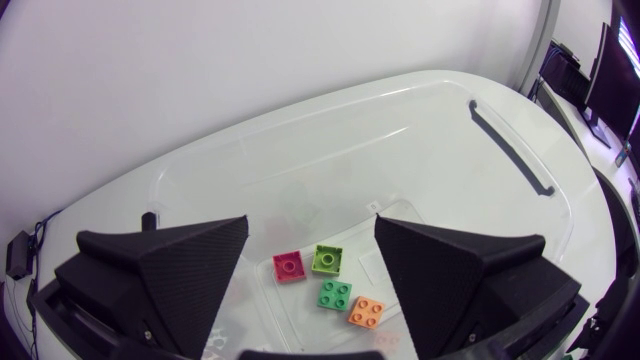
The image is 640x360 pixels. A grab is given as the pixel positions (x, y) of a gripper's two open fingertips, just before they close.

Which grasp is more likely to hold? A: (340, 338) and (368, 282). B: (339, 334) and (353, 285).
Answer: A

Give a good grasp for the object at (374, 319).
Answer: [[356, 338], [370, 288]]

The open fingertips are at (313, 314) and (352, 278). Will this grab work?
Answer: Yes

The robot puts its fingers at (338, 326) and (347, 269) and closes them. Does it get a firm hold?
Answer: No

